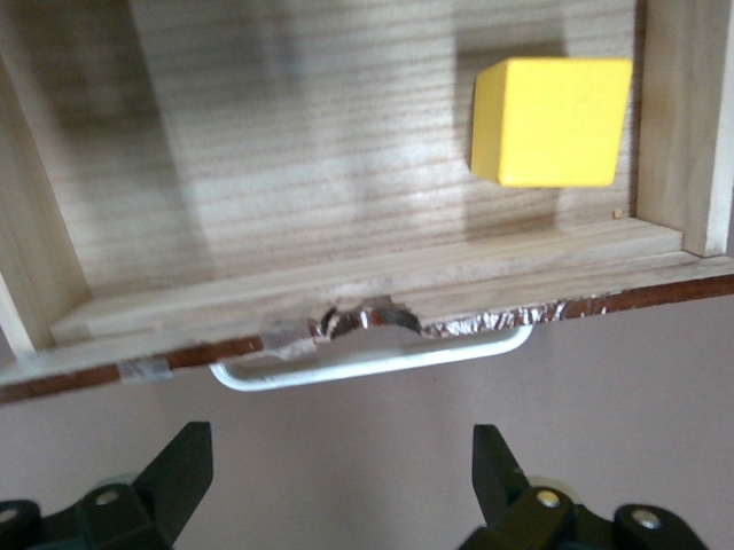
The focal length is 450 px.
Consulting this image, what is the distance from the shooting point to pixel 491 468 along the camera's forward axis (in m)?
0.127

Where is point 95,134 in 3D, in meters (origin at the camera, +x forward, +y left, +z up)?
(0.213, 0.133, 0.070)

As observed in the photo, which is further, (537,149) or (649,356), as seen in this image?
(649,356)

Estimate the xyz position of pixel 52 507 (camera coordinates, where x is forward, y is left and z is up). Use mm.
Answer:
(410, 296, -211)

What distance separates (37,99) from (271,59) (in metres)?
0.111

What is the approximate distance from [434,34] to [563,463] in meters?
0.391

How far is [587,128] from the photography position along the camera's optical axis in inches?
6.98

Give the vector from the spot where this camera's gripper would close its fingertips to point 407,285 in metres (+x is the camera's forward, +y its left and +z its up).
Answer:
(0.041, -0.027, 0.060)

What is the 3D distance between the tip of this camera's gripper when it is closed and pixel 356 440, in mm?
256

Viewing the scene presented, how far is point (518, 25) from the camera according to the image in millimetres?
209

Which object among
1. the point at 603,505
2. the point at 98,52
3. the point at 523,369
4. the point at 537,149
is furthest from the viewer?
the point at 603,505

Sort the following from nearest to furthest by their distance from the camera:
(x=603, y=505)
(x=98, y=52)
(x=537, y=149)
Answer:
(x=537, y=149)
(x=98, y=52)
(x=603, y=505)

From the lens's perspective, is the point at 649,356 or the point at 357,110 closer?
the point at 357,110

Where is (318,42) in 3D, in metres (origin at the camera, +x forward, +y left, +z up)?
(0.207, 0.025, 0.111)

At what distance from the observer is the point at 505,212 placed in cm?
23.5

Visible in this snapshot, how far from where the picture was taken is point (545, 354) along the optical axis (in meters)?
0.390

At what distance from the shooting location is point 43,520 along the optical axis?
0.333 feet

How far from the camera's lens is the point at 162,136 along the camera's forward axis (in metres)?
0.215

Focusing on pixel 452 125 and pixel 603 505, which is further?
pixel 603 505

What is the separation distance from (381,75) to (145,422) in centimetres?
35.5

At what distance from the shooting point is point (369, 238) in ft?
0.773

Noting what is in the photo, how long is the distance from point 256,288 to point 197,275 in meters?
0.040

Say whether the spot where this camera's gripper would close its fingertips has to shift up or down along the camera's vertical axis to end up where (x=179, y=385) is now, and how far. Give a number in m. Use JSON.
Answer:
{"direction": "down", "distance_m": 0.030}

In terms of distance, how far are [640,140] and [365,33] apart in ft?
0.491

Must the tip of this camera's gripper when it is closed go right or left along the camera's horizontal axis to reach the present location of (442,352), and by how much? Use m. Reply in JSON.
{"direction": "right", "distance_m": 0.047}

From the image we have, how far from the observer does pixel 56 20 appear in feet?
0.650

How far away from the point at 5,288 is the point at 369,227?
6.43 inches
